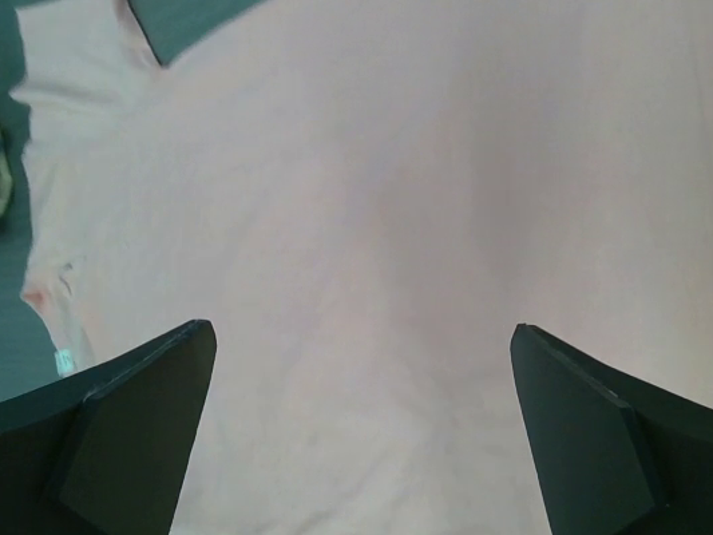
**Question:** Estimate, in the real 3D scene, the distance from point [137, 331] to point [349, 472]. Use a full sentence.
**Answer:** A string stretched from point [137, 331] to point [349, 472] would measure 25.5 centimetres.

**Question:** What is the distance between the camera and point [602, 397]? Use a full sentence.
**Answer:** The camera sees point [602, 397] at a depth of 9.0 centimetres.

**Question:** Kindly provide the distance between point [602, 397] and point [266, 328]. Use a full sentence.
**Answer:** Going straight from point [602, 397] to point [266, 328] covers 36.3 centimetres.

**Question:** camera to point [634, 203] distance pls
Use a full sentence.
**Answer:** Seen from the camera, point [634, 203] lies at a depth of 28.8 centimetres.

